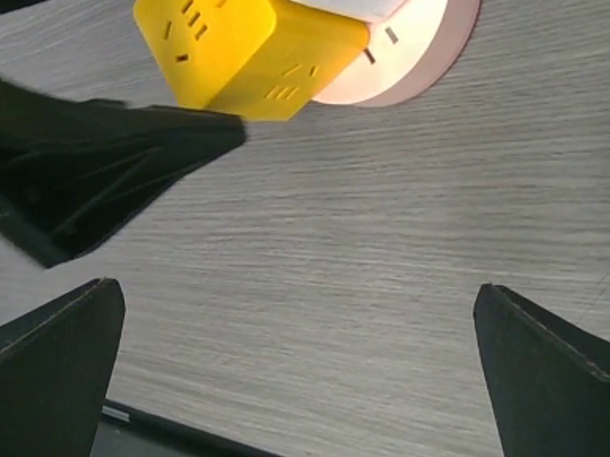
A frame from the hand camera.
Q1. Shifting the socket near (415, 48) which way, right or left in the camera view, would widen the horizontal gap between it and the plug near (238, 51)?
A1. right

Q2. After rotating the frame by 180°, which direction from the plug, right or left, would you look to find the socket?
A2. left

